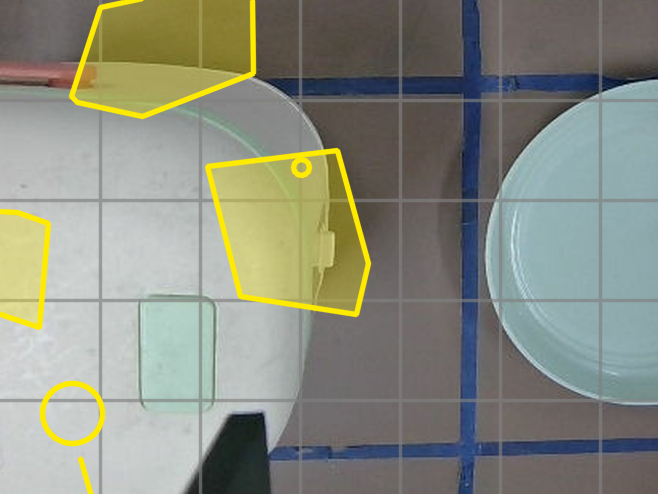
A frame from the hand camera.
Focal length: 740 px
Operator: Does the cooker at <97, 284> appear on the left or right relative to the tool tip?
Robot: left
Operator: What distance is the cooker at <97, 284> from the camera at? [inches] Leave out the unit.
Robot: 9.9
